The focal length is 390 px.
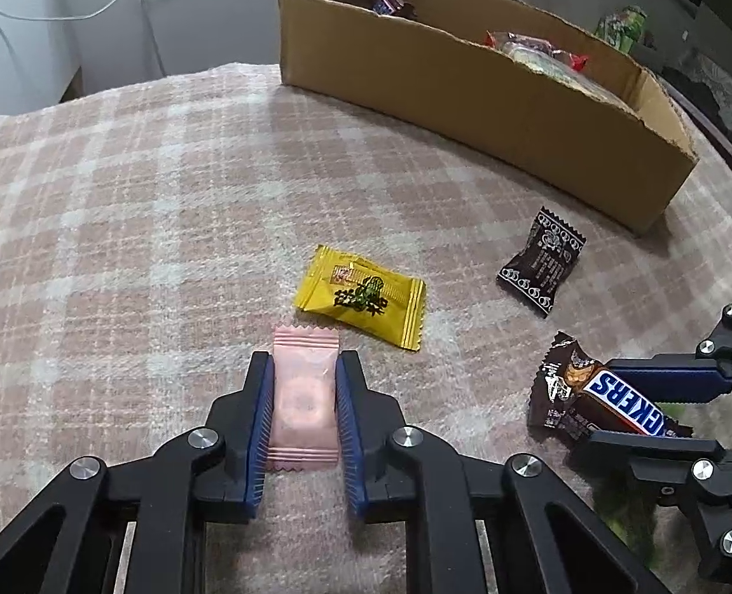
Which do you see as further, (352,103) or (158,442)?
(352,103)

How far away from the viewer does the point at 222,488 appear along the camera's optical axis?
0.231 ft

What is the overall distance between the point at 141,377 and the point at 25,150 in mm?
180

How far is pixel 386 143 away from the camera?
19.8 cm

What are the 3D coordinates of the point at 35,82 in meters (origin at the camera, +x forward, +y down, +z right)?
(0.306, -0.270, -0.413)

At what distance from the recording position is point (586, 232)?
0.190 meters

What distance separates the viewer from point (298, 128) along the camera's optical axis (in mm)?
194

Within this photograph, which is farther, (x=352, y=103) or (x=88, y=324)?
(x=352, y=103)

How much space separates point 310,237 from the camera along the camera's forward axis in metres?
0.158

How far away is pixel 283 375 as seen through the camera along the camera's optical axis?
122mm

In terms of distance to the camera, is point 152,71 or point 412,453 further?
point 152,71

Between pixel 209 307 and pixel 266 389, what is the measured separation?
4.8 cm

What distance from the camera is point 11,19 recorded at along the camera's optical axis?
8.49 inches

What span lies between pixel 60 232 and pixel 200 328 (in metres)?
0.089

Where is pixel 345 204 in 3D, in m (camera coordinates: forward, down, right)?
(0.170, -0.041, -0.009)

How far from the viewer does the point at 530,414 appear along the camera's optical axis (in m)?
0.133

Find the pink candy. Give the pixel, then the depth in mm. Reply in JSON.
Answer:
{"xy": [303, 400], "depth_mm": 119}

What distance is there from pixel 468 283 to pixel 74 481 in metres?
0.150

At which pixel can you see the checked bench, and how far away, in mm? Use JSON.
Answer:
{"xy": [90, 222], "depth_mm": 143}
